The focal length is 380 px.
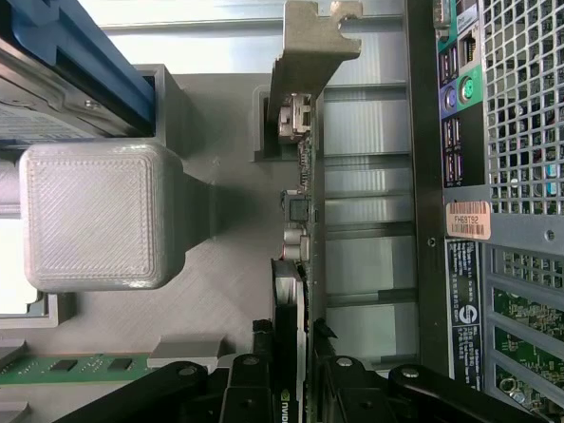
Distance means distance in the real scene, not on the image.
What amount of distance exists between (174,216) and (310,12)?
5.9 centimetres

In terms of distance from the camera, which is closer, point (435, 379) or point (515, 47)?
point (435, 379)

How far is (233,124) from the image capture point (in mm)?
211

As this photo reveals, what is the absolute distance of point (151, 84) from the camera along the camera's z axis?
0.170 meters

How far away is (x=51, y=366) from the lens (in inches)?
7.49

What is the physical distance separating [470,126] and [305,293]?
11.3cm

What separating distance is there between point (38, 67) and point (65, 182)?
4.1 cm

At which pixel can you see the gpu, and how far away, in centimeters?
[298, 260], 14.6 centimeters

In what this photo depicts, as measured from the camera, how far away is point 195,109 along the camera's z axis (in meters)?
0.209

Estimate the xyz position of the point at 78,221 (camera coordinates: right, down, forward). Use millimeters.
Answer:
(-38, 2, 68)

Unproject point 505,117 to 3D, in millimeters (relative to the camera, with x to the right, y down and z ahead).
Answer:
(90, -38, 152)

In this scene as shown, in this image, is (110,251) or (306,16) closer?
(110,251)

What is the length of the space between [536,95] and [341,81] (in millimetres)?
107

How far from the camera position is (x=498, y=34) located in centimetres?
15.6

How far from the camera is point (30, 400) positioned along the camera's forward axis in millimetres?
202

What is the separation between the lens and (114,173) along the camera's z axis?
0.225ft

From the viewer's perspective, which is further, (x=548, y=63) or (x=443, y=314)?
(x=443, y=314)

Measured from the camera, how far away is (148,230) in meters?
0.069
